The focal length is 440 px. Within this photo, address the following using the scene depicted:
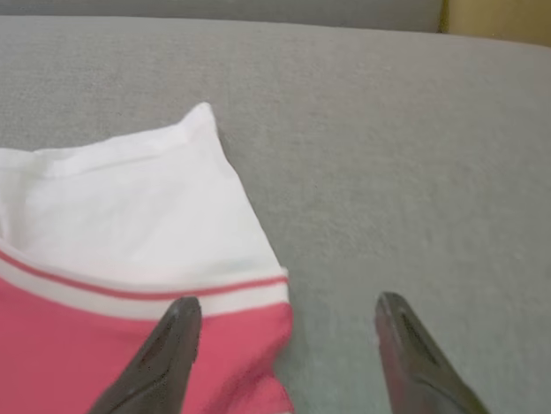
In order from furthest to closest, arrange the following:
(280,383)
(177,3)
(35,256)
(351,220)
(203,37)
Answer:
(177,3) → (203,37) → (351,220) → (35,256) → (280,383)

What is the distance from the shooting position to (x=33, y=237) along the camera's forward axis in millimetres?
217

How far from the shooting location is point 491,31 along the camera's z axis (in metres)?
0.471

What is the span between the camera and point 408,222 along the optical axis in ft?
0.792

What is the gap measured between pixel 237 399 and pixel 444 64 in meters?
0.277

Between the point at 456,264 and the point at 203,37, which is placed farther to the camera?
the point at 203,37

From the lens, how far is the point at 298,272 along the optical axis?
0.220 m

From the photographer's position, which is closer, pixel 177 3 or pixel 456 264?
pixel 456 264

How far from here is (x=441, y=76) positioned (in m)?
0.319

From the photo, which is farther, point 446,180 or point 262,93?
point 262,93

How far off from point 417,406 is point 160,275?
15.5cm

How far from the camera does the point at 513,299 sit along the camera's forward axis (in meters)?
0.219

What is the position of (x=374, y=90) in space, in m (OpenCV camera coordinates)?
(0.066, -0.076, 0.304)

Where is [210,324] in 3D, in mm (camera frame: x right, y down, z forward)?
(-30, 53, 194)

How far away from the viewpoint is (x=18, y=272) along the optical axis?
0.671 feet

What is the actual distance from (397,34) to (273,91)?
0.123 meters

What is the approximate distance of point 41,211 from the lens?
226 millimetres

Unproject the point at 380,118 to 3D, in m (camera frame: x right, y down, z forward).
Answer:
(0.067, -0.056, 0.287)

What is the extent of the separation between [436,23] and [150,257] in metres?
0.468

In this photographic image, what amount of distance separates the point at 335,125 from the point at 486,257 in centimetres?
11.9

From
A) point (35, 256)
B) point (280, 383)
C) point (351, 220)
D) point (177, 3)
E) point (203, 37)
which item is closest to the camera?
point (280, 383)

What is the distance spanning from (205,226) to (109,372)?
8.3 centimetres

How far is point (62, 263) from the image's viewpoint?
0.210 meters
